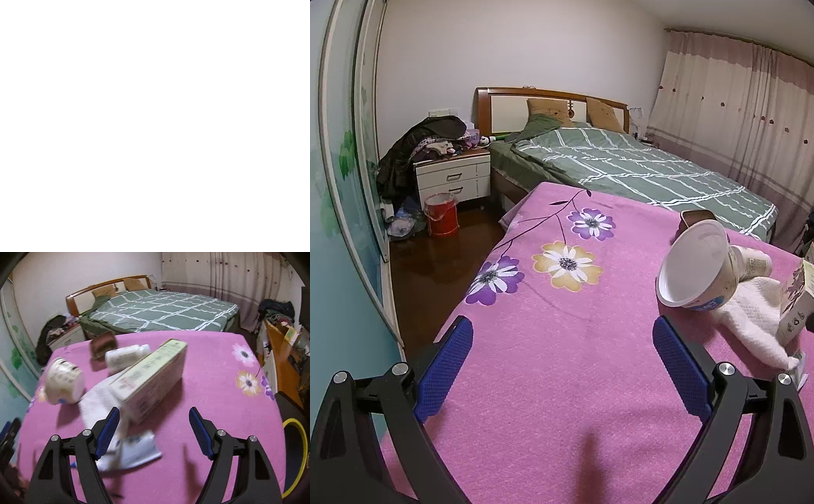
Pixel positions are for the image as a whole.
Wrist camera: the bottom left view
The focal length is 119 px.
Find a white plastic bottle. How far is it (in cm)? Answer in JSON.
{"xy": [123, 355], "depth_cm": 20.5}
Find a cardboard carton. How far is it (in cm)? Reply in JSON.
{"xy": [153, 378], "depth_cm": 12.6}
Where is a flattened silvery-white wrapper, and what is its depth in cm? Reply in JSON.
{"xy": [139, 449], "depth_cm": 12.2}
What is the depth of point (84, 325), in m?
1.400
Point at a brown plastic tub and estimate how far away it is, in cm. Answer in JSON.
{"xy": [102, 347], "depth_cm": 28.1}
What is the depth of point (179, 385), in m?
0.196
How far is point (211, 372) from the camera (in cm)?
20.6
